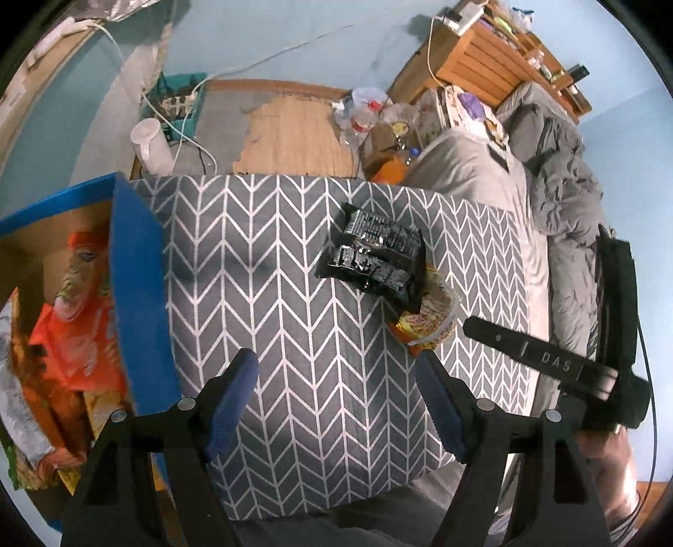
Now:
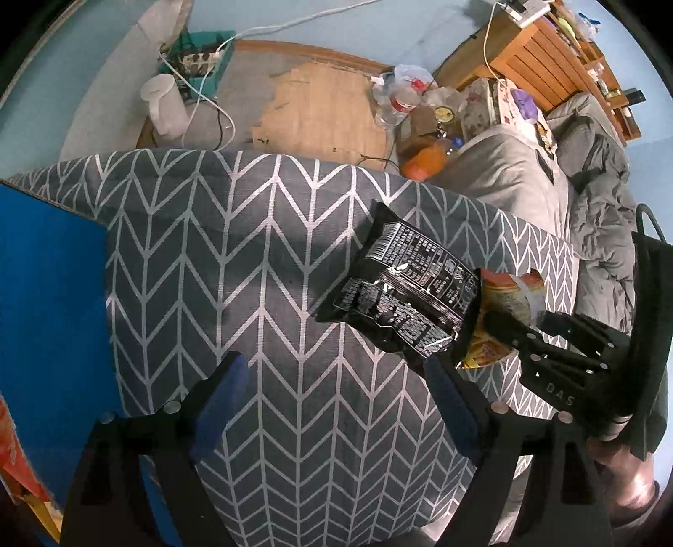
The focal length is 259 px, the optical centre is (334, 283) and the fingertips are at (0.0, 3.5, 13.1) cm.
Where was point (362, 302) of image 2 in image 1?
[345, 259]
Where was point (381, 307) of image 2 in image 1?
[357, 260]
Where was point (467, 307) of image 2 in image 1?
[415, 252]
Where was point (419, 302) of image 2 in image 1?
[383, 255]
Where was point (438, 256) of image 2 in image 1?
[387, 224]
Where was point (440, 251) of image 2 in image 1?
[387, 221]
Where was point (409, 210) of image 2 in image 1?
[365, 200]
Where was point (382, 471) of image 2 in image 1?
[384, 420]
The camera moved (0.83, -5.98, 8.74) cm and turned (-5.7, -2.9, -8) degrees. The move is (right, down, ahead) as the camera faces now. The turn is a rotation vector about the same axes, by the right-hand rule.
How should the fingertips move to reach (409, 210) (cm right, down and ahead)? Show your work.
In image 1: (365, 200)
Lens distortion: small
Without the rotation = (365, 200) rotated by (5.7, 2.9, 8) degrees = (393, 176)
Shift in y = 176 - 210 = -34 px
Pixels from centre = 176 - 283 = -107 px
Depth = (focal length * move down - pixels from centre * move ahead) / shift = (259 * (-5.98) - (-107) * 8.74) / (-34) = (-1548.82 - (-935.18)) / (-34) = -613.64 / (-34) = 18.0 cm
Right of the camera ~ 5.5 cm
Down from the camera ~ -5.4 cm
From the fingertips = (right, down, depth) - fingertips = (5.5, -5.4, 18.0) - (0.0, 3.5, 13.1) = (5.5, -8.9, 4.9) cm
Between the fingers? no
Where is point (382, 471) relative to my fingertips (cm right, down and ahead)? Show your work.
In image 1: (384, 420)
Lens distortion: too large to triangulate
Depth ~ 18.3 cm
Right of the camera ~ 4.3 cm
Down from the camera ~ 16.7 cm
From the fingertips = (right, down, depth) - fingertips = (4.3, 16.7, 18.3) - (0.0, 3.5, 13.1) = (4.3, 13.2, 5.2) cm
Between the fingers? no
